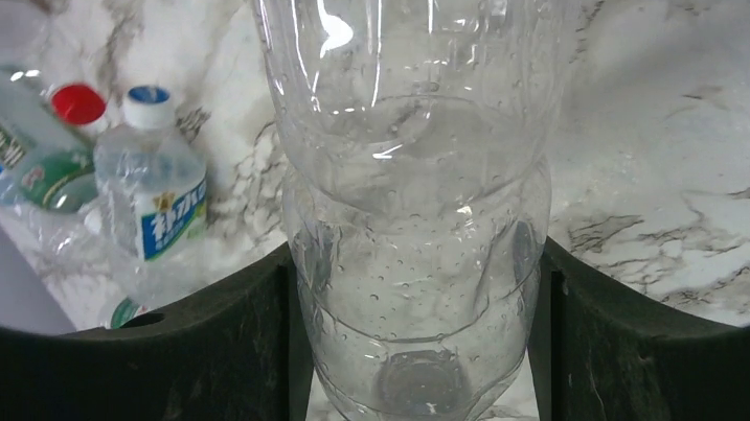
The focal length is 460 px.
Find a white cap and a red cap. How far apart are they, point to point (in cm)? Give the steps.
White cap: pixel (148, 107), depth ≈ 30.2 cm
Red cap: pixel (80, 107), depth ≈ 35.2 cm
Gap across the image ≈ 8.7 cm
Depth gap = 35.2 - 30.2 = 5.0 cm
Straight-line distance = √(gap across the image² + depth gap²) = √(8.7² + 5.0²) = 10.0 cm
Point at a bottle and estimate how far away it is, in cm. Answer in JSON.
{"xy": [148, 164], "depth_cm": 31.6}
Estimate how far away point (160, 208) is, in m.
0.33
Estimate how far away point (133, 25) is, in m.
0.34
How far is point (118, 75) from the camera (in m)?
0.38
